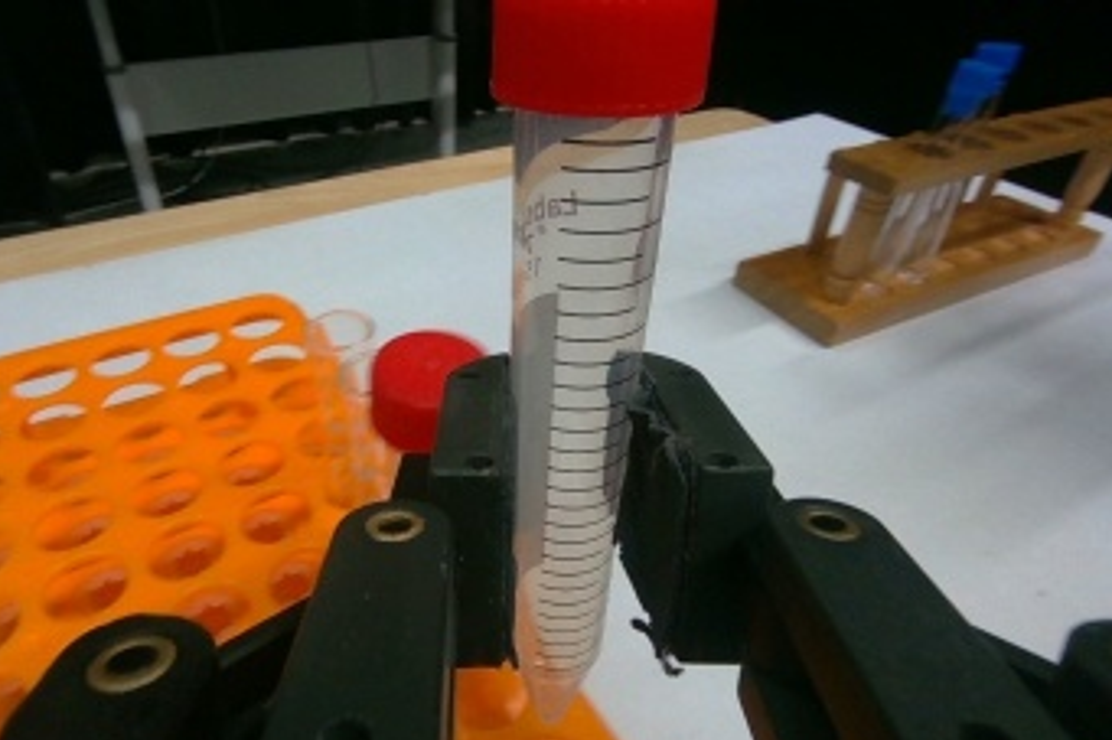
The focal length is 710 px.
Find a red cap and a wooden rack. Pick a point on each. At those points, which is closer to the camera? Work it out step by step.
Red cap: pixel (595, 57), depth ≈ 6.1 cm
Wooden rack: pixel (826, 285), depth ≈ 34.5 cm
Depths: 6.1 < 34.5
Closer to the camera: red cap
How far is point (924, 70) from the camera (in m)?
1.018
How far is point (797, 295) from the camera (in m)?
0.350
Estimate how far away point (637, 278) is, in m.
0.074
